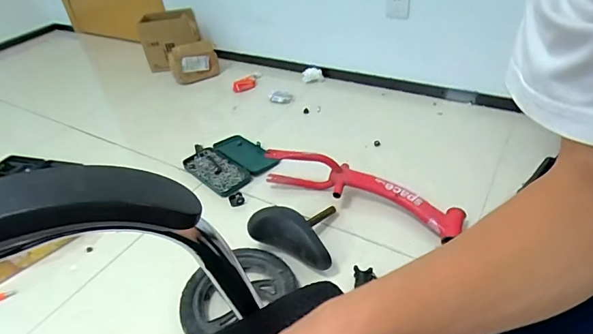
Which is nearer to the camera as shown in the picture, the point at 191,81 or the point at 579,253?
the point at 579,253

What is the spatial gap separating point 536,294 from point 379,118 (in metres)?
1.313

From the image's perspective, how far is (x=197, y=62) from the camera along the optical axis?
181.3cm

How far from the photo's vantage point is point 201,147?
54.55 inches

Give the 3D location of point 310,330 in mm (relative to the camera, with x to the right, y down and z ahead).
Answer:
(8, 98, 234)

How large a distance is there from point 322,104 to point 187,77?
0.659 meters

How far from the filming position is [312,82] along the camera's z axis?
1.711m

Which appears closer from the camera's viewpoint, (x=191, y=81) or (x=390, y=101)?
(x=390, y=101)

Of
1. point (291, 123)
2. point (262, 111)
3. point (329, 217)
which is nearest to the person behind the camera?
point (329, 217)

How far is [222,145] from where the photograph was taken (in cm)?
137.3

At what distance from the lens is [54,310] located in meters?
0.917

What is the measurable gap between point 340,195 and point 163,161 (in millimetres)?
661

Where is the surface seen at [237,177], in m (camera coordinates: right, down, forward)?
(-0.191, 0.034, 1.261)

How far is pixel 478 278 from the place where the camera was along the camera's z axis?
24.6cm

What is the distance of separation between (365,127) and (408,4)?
1.531 ft

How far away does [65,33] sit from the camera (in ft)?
7.532

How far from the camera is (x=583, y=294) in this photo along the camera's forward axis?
9.96 inches

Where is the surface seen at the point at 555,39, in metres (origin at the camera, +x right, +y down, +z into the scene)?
(0.165, -0.081, 0.248)

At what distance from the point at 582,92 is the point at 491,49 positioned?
1.525m

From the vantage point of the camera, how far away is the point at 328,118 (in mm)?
1509

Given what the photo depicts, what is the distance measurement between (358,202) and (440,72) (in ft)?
2.441

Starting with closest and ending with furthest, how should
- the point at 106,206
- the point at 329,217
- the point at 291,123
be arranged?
the point at 106,206 < the point at 329,217 < the point at 291,123
